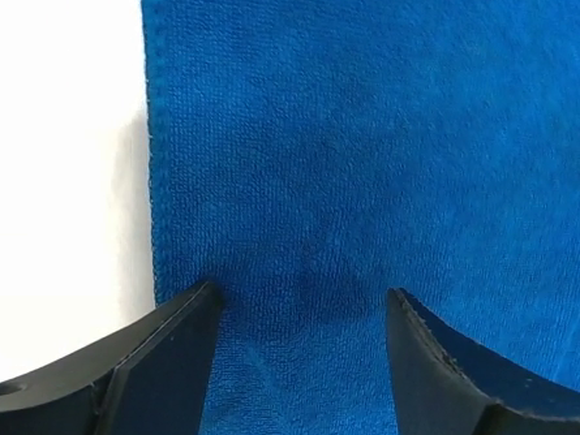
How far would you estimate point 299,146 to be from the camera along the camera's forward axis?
147 millimetres

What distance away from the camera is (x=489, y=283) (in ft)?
0.566

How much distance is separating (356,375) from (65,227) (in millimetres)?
105

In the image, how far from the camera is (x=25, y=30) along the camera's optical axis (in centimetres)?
12.3

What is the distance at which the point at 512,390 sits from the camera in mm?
73

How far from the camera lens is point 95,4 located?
0.123 metres

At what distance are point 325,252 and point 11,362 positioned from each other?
3.87 inches

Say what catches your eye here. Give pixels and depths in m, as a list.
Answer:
- towel (424, 116): 0.151 m

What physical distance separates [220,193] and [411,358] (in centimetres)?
7.0

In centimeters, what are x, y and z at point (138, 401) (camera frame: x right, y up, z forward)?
(-2.6, -3.2, 8.9)

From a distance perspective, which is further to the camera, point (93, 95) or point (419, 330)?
point (93, 95)

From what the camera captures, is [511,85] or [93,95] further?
[511,85]

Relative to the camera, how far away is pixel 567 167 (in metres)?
0.167

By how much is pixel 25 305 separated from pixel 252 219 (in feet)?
0.223

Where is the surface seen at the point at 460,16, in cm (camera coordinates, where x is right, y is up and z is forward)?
(4.9, 5.7, 14.5)

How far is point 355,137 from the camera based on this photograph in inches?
5.86

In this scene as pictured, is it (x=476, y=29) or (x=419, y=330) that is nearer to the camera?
(x=419, y=330)

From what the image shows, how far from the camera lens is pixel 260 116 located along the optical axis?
14.3 cm
